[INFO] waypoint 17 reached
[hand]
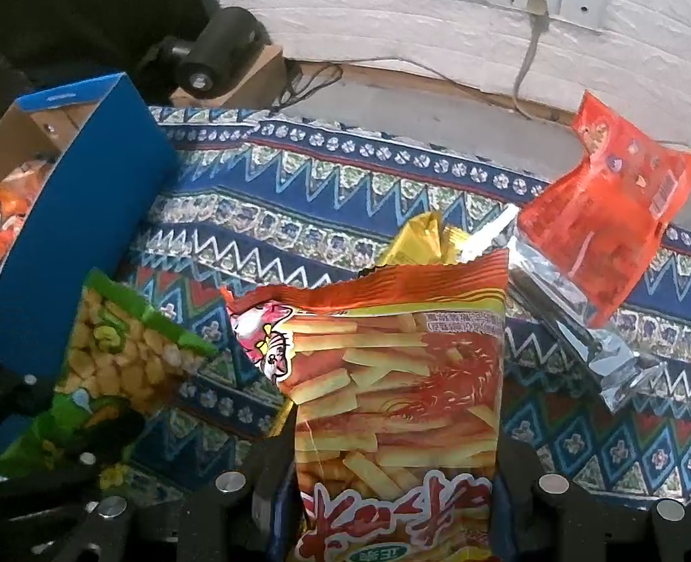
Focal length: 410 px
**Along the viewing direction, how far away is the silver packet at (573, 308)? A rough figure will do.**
approximately 8 inches

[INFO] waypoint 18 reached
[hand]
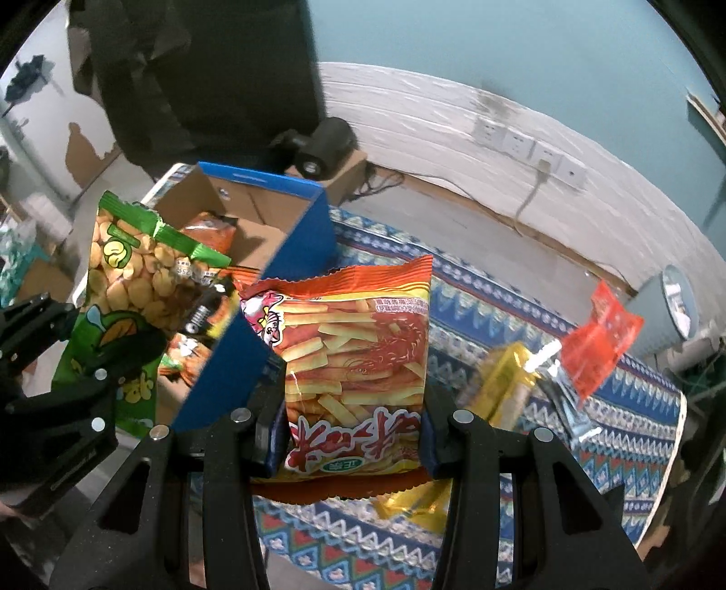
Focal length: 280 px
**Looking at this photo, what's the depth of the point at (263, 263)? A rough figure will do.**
approximately 14 inches

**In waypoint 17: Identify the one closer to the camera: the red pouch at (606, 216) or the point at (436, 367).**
the point at (436, 367)

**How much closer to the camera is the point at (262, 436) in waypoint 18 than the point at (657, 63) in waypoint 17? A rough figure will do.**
17 inches

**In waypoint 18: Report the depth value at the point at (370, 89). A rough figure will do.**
approximately 26 inches

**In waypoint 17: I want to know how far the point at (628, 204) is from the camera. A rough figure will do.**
approximately 8 inches

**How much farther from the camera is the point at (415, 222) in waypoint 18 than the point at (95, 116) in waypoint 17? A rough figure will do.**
24 inches

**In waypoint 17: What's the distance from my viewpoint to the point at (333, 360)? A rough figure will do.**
approximately 4 inches

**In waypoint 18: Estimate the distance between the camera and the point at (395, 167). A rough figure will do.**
approximately 34 inches

